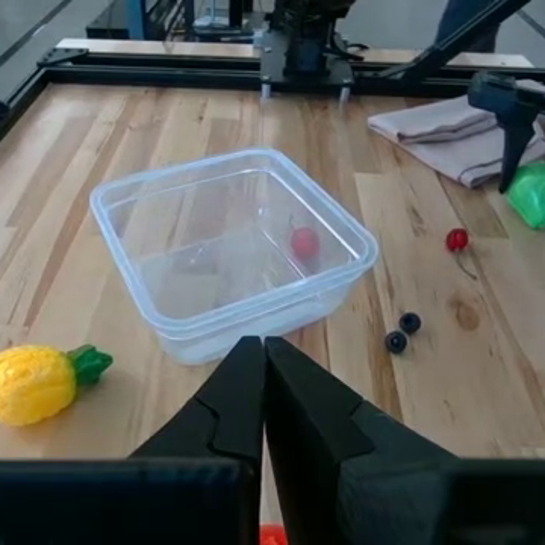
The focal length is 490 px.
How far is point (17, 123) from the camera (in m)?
0.608
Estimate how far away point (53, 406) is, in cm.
30.0
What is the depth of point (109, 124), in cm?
60.7
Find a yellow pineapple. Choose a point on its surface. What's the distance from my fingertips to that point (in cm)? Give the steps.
Where the fingertips would meet: pixel (271, 363), depth ≈ 11.0 cm
Yellow pineapple: pixel (37, 383), depth ≈ 29.1 cm
Forward = object depth − fingertip depth = 29.1 − 11.0 = 18.1 cm
Right of the fingertips ≈ -12.2 cm
Down from the fingertips ≈ 4.4 cm
Distance = √(forward² + right² + down²) = √(18.1² + (-12.2)² + 4.4²) = 22.3 cm
